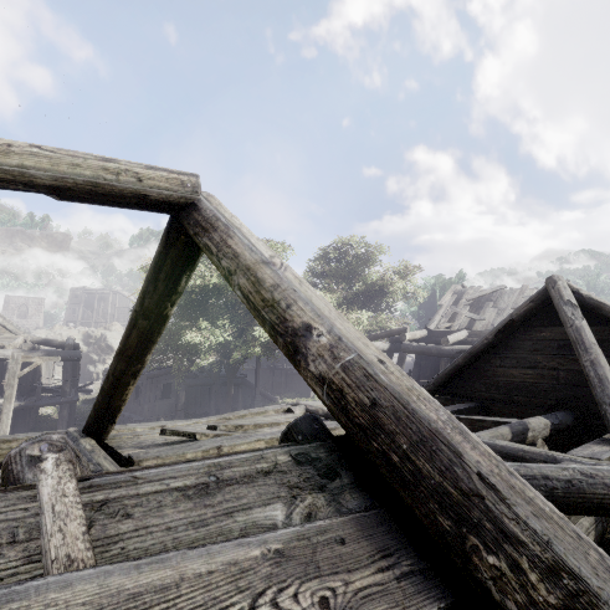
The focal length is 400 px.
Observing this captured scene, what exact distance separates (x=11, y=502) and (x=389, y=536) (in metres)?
1.30

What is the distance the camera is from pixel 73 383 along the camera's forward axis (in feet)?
78.9

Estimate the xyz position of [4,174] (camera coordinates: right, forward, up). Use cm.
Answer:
(-232, 317, 102)

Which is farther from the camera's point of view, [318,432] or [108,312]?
[108,312]

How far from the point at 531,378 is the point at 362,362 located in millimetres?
9922

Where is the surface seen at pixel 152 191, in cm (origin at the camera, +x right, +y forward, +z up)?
(-140, 370, 106)

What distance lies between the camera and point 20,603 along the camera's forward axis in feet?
3.33

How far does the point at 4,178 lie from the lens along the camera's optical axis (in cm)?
318

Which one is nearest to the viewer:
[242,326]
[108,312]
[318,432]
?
[318,432]

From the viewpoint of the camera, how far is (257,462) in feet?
5.95

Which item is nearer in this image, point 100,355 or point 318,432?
point 318,432

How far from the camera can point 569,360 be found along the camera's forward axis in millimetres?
9361

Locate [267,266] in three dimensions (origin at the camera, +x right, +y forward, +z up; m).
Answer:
(-0.26, 2.83, 0.28)

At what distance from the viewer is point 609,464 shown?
5.07 m

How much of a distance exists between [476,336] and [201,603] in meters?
20.2

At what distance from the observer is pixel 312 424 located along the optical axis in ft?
7.38

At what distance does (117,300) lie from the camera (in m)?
72.7

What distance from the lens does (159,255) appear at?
4.40 m

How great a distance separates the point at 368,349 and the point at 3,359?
79.7ft

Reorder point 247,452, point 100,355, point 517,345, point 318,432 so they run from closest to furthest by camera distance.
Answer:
point 247,452
point 318,432
point 517,345
point 100,355

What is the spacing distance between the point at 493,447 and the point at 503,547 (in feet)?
18.5

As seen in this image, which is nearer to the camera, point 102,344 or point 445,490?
point 445,490

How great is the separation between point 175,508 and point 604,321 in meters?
10.4
